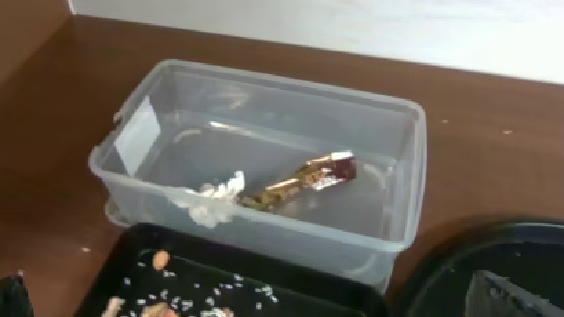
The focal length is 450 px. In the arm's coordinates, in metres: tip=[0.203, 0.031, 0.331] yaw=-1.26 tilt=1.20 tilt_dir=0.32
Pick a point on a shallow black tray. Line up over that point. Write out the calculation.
Shallow black tray: pixel (328, 316)
Where the gripper would land: below the image
Offset right in the image ~ 0.063 m
Offset up in the image ~ 0.129 m
Image right, in the arm's axes = (cos(yaw), sin(yaw)) = (cos(-1.26), sin(-1.26)) = (0.306, -0.952)
Image up, in the arm's axes = (-sin(yaw), cos(yaw)) = (0.952, 0.306)
Move = offset right * image right + offset up * image up = 0.063 * (0.306, -0.952) + 0.129 * (0.952, 0.306) = (0.142, -0.021) m
Target = tip + move = (0.203, 0.031) + (0.142, -0.021) = (0.345, 0.010) m
Distance to move = sqrt(0.142**2 + (-0.021)**2) = 0.144 m
Lined up before moving (within 0.02 m)? 0.144 >= 0.02, so no
